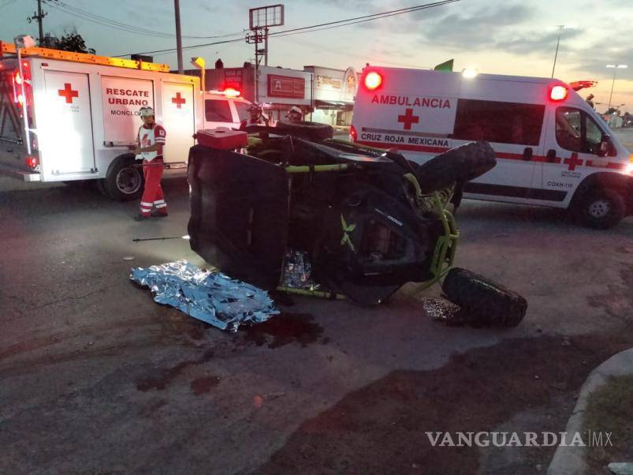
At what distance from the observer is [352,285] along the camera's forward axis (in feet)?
15.4

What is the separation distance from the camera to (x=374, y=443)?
2.85 meters

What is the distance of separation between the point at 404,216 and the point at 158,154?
489cm

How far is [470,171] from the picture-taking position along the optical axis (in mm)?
4707

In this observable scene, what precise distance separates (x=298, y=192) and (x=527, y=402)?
8.64 ft

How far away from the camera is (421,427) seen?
303 centimetres

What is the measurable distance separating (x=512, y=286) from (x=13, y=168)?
8.12 m

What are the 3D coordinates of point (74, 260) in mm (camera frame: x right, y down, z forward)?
(-2876, 276, 5746)

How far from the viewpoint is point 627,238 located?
26.8 ft

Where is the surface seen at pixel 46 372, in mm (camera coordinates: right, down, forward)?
(-1915, 954, 3434)

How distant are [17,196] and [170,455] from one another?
27.4ft

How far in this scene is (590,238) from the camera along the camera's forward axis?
8.06 m

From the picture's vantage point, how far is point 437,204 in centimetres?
471

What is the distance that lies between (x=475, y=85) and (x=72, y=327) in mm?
7364

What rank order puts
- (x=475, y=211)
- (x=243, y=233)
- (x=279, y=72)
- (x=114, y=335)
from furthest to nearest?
1. (x=279, y=72)
2. (x=475, y=211)
3. (x=243, y=233)
4. (x=114, y=335)

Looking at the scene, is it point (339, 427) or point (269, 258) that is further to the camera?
point (269, 258)

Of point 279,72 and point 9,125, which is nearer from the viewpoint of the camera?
point 9,125

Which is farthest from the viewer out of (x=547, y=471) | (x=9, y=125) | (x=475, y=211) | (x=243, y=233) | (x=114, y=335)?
(x=475, y=211)

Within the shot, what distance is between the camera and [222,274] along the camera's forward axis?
4.89 m

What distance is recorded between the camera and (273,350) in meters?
3.88

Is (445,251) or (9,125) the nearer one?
(445,251)

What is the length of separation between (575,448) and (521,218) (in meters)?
7.45

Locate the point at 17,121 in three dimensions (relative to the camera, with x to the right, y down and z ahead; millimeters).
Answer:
(-4936, -1908, 7988)
